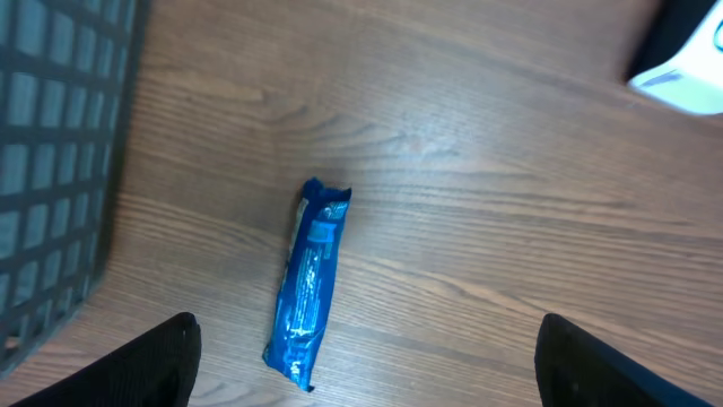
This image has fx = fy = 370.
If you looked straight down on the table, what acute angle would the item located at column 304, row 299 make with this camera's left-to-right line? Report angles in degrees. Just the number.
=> 77
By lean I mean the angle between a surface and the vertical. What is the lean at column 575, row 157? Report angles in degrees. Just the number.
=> 90
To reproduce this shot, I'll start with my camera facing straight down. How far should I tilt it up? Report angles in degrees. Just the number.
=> 9
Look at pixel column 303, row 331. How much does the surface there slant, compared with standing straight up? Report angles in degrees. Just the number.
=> 83
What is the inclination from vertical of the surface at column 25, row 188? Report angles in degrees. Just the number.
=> 6
